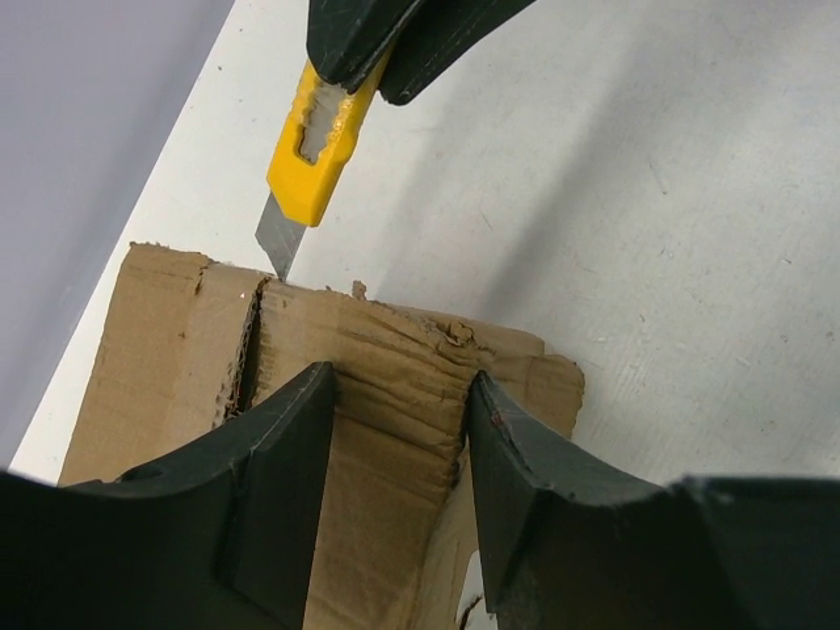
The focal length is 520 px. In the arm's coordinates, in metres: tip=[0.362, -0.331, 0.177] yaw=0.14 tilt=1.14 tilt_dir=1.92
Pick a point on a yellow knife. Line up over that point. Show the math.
Yellow knife: at (316, 150)
Going straight down, the gripper lands at: (399, 380)
Error right in the image ≈ -0.013 m
Error up in the image ≈ 0.062 m
Image right, in the arm's axes = (cos(yaw), sin(yaw)) = (cos(0.14), sin(0.14)) = (0.990, 0.140)
Image up, in the arm's axes = (-sin(yaw), cos(yaw)) = (-0.140, 0.990)
Move = error right × image right + error up × image up = -0.013 × (0.990, 0.140) + 0.062 × (-0.140, 0.990) = (-0.022, 0.060) m
Goal = tip + move = (0.362, -0.331) + (-0.022, 0.060) = (0.340, -0.271) m
Length of the move = √((-0.022)² + 0.060²) = 0.064 m
Lined up before the move (within 0.02 m)? 0.064 ≥ 0.02, so no
